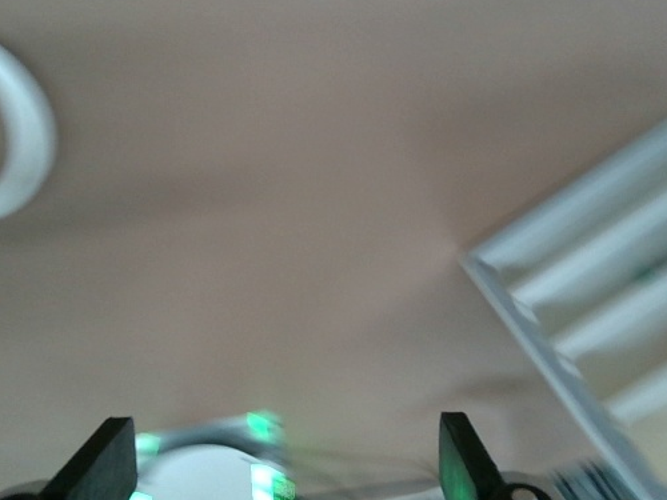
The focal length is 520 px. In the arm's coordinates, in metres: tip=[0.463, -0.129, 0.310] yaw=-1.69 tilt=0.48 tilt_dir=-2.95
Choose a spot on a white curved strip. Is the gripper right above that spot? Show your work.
White curved strip: pixel (15, 91)
Spot straight below the gripper: (249, 112)
Gap right in the image ≈ -0.174 m
Gap up in the image ≈ 0.031 m
Image right, in the arm's axes = (cos(yaw), sin(yaw)) = (cos(-1.69), sin(-1.69)) = (-0.119, -0.993)
Image up, in the arm's axes = (-sin(yaw), cos(yaw)) = (0.993, -0.119)
Move = gap right * image right + gap up * image up = -0.174 * (-0.119, -0.993) + 0.031 * (0.993, -0.119) = (0.051, 0.169) m
Target = tip + move = (0.463, -0.129) + (0.051, 0.169) = (0.514, 0.040) m
Length of the move = sqrt(0.051^2 + 0.169^2) = 0.177 m
Lined up (within 0.02 m)? 0.177 >= 0.02, so no
